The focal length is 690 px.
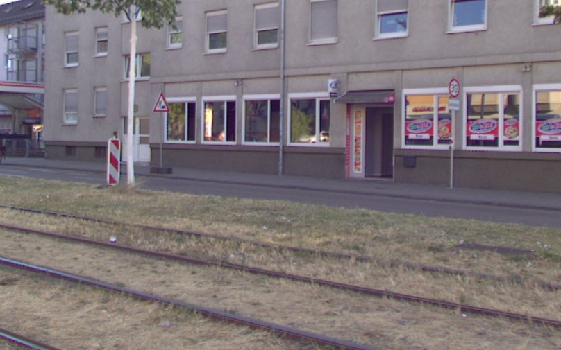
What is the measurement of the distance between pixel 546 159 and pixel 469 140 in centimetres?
227

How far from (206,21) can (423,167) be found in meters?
10.7

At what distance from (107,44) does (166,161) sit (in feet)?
20.6

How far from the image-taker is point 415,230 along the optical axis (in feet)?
31.2

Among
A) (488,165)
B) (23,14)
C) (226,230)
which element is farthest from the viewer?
(23,14)

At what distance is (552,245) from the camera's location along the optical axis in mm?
8287

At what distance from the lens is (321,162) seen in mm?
24120

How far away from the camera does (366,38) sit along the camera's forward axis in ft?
74.8

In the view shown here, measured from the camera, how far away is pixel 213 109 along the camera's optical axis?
31649 mm

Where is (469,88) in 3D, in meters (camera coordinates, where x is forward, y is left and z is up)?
(20.95, -5.59, 2.53)

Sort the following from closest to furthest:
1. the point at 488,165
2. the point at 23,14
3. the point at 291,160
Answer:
the point at 488,165, the point at 291,160, the point at 23,14

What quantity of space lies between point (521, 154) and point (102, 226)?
1394 centimetres

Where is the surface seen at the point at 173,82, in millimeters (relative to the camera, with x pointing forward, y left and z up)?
(28240, 4424, 3703)

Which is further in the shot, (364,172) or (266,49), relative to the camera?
(266,49)

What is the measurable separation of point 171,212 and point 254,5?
15696 mm

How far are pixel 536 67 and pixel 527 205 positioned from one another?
5242 millimetres

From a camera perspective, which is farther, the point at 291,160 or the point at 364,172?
the point at 291,160

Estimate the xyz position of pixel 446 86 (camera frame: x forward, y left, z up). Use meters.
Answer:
(21.37, -5.01, 2.63)

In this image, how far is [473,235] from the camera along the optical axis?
9.17m

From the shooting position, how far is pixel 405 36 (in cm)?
2197

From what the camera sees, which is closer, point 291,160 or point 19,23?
point 291,160

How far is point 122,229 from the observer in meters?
9.82

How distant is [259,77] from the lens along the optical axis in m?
25.6
